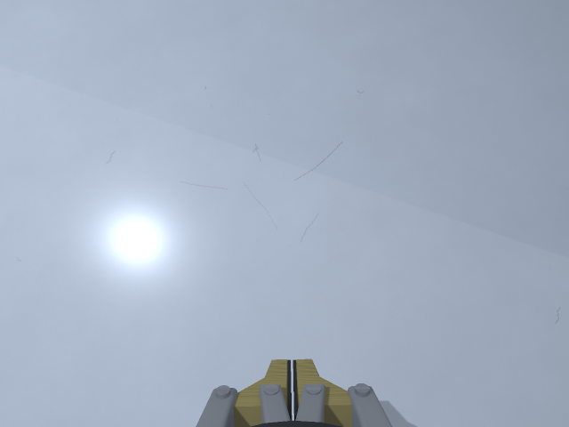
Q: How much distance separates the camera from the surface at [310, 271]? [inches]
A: 8.3 inches
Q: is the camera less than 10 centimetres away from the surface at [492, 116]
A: no
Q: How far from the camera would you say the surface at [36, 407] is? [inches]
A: 7.5 inches
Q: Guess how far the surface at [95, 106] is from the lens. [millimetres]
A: 241 millimetres
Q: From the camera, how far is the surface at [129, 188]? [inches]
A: 8.9 inches
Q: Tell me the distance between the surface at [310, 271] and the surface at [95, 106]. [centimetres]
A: 17.4 centimetres
